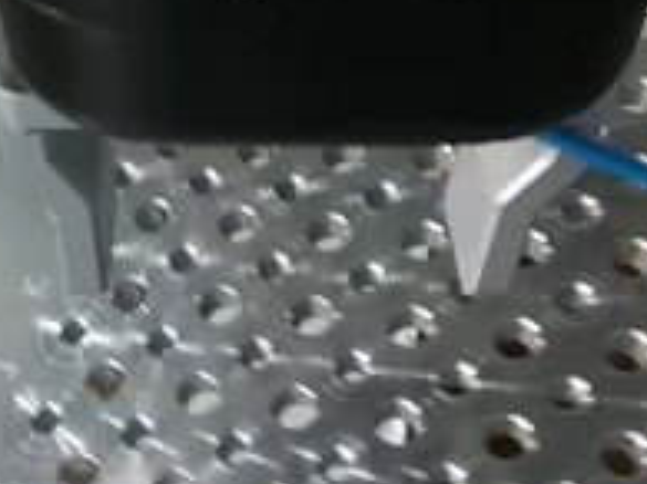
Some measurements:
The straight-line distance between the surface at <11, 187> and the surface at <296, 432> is 92 millimetres.
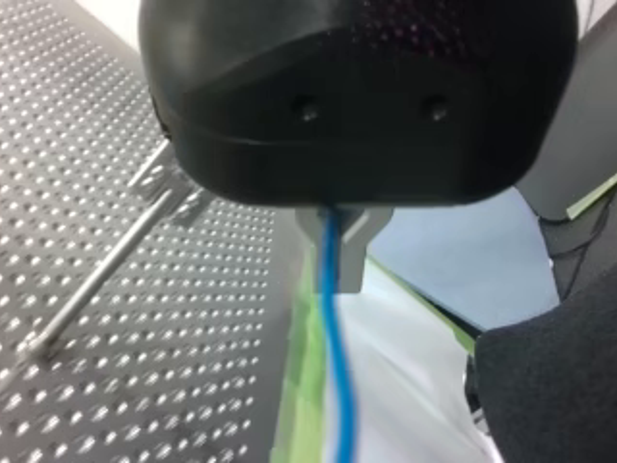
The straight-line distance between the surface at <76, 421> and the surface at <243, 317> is 182 millimetres.
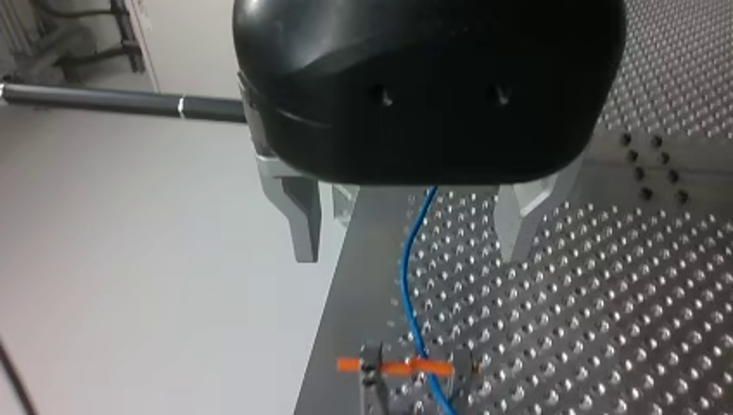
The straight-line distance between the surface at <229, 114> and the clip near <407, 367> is 568 millimetres.
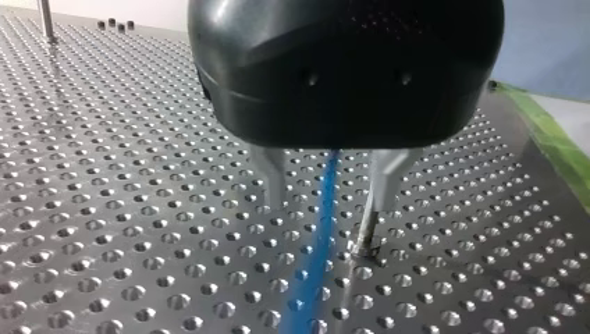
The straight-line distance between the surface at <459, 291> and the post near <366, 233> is 53 millimetres.
